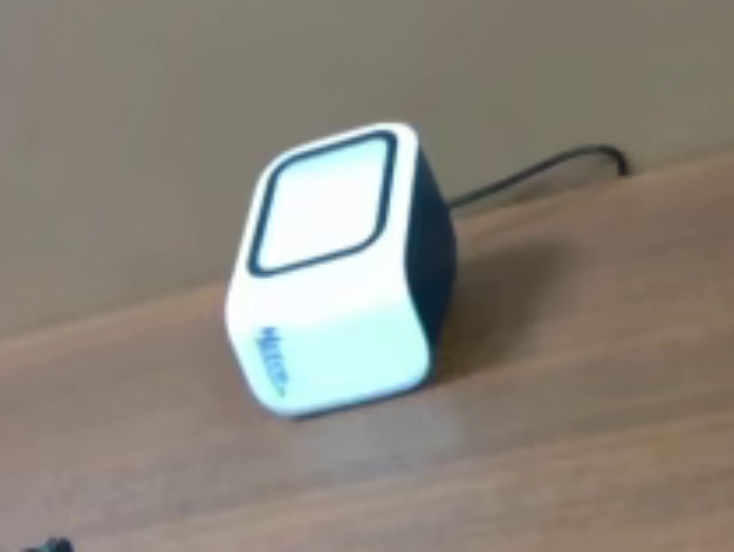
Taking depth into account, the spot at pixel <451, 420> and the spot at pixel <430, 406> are 0.018 m apart.
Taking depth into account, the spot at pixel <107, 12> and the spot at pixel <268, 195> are 0.167 m apart.
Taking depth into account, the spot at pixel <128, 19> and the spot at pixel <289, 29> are 0.092 m apart.
